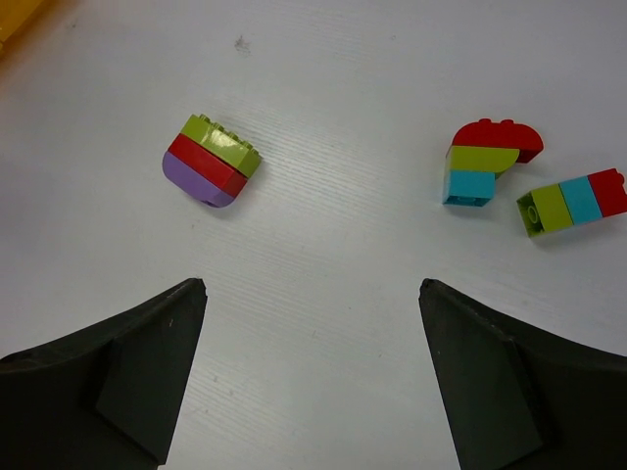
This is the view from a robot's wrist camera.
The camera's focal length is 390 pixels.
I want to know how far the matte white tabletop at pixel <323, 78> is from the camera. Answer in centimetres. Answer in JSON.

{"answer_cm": 34.2}

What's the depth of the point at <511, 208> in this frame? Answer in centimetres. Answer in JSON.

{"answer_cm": 29.9}

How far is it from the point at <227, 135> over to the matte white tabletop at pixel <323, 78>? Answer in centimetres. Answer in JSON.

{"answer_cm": 10.1}

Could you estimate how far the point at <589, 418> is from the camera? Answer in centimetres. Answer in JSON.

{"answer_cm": 5.7}

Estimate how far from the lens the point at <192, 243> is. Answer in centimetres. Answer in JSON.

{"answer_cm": 34.3}

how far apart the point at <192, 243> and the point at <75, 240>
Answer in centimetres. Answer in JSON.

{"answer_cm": 12.1}

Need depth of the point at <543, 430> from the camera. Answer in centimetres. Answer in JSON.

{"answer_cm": 6.8}

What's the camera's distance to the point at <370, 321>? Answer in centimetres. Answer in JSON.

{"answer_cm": 30.7}

